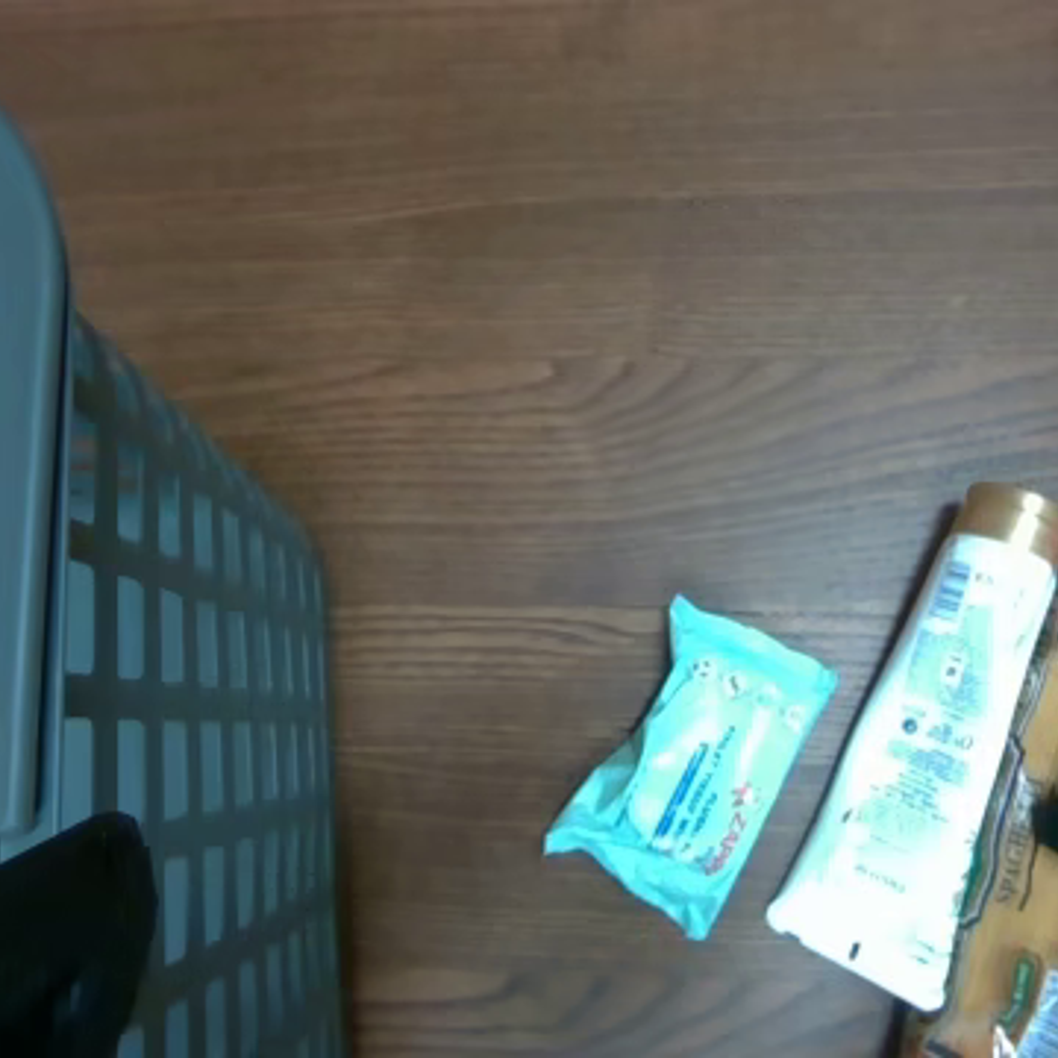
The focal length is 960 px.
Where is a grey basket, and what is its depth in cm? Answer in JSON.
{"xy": [10, 656], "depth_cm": 16.9}
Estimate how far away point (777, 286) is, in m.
0.476
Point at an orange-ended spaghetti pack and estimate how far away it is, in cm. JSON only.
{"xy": [1056, 959], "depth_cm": 37.2}
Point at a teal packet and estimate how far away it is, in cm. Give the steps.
Location: (665, 812)
Opposite edges: (626, 886), (762, 636)
Size in the image = sqrt((762 - 626)**2 + (886 - 636)**2) = 285 px
True size ~ 12.2 cm
Distance = focal length * true size / size in the image = 960 * 12.2 / 285 = 41.1 cm
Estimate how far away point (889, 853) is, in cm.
39.1
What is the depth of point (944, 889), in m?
0.382
